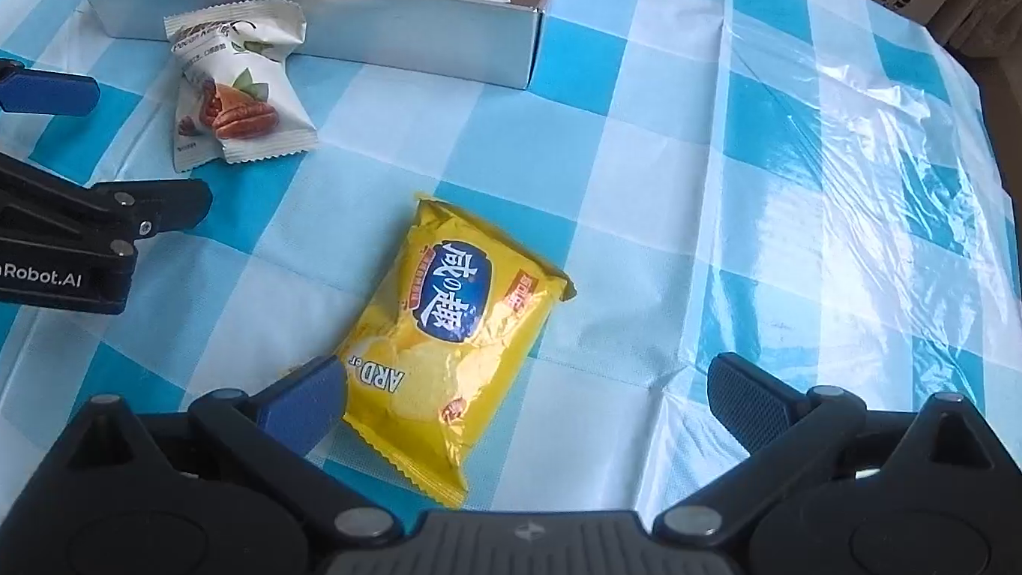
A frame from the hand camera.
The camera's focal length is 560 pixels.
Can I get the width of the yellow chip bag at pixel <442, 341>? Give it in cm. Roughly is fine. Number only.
5

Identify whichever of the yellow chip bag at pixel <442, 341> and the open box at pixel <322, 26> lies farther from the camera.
open box

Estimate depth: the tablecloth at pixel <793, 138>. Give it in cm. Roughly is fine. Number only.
25

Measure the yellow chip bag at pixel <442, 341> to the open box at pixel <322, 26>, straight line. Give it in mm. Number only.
151

